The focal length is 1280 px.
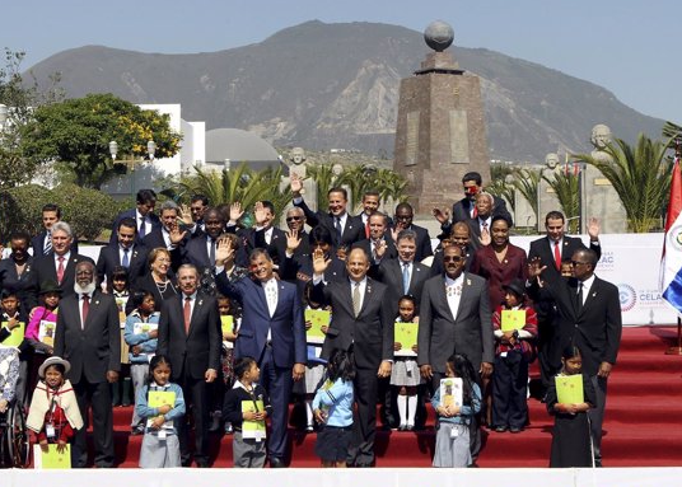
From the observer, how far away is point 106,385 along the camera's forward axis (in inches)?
422

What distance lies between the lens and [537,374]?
42.5ft

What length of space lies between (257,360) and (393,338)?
1153 millimetres

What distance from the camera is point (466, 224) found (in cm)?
1169

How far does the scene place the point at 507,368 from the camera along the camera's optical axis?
1119cm

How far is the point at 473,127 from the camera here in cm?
2979

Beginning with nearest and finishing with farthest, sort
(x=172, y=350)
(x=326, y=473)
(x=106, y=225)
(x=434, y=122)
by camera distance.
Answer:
(x=326, y=473), (x=172, y=350), (x=434, y=122), (x=106, y=225)

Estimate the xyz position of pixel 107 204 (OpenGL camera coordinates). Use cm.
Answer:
(-822, 139, -4495)

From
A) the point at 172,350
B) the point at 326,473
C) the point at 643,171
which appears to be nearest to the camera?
the point at 326,473

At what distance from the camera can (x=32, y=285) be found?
11686 mm

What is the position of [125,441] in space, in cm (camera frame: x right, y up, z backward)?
(-190, -175, -1127)

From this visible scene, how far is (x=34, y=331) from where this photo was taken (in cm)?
1116

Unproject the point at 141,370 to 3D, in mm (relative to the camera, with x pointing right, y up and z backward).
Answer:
(-1754, -1121, -11270)

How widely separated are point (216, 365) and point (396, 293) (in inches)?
68.2

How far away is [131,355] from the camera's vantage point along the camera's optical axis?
1125cm

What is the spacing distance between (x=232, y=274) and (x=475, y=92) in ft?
64.5

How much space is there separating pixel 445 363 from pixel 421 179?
19.2 metres

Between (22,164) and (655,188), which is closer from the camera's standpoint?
(655,188)

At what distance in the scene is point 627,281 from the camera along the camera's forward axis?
51.5 feet

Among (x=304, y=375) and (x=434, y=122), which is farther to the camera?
(x=434, y=122)

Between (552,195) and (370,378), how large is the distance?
25.0 meters

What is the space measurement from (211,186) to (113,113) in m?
50.8

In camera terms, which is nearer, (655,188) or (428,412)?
(428,412)
